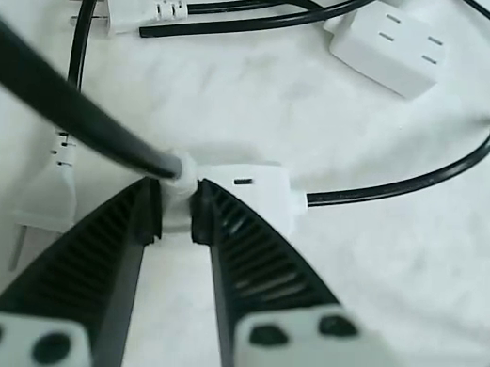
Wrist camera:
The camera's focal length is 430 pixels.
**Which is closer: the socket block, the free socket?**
socket block

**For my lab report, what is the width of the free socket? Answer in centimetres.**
3.4

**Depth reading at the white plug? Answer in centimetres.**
12.4

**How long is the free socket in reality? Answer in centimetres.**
4.9

